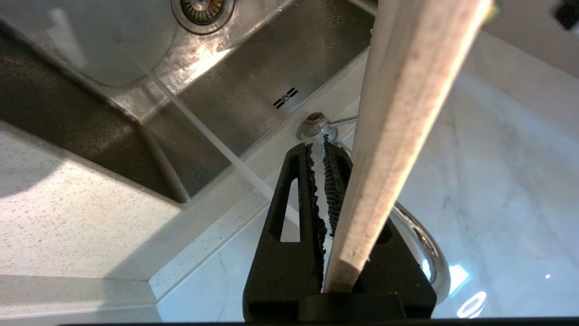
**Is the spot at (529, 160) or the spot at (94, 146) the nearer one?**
The spot at (94, 146).

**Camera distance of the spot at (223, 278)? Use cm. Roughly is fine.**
Roughly 53 cm.

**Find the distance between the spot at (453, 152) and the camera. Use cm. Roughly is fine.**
Roughly 53 cm.

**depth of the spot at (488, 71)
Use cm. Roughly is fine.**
Roughly 57 cm.

